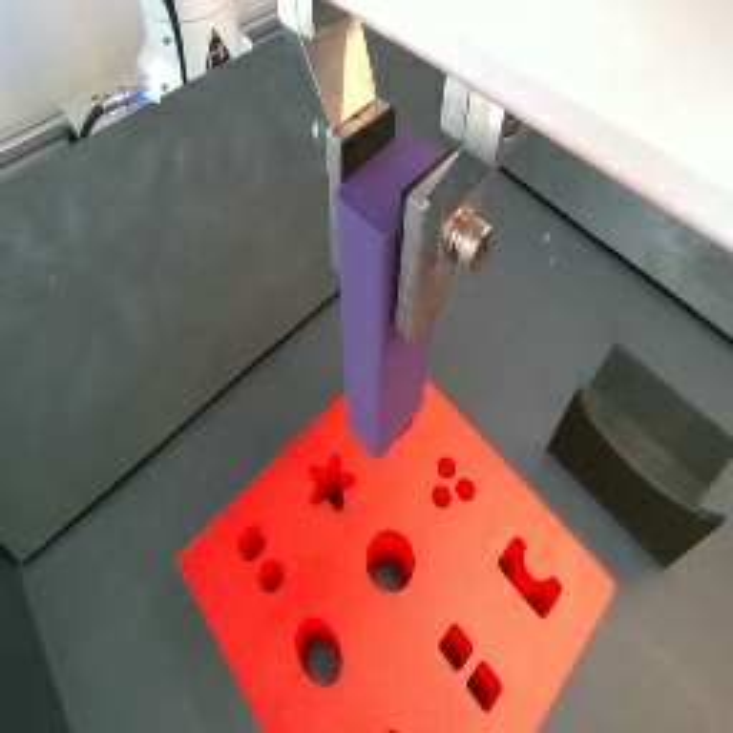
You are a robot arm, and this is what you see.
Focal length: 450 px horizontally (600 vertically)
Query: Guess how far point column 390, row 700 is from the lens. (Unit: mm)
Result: 289
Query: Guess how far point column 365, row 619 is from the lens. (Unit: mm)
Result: 312
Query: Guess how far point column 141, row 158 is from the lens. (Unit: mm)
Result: 381
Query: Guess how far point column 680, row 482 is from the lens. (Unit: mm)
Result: 403
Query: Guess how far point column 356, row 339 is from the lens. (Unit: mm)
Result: 164
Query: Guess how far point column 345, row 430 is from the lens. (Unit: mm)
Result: 379
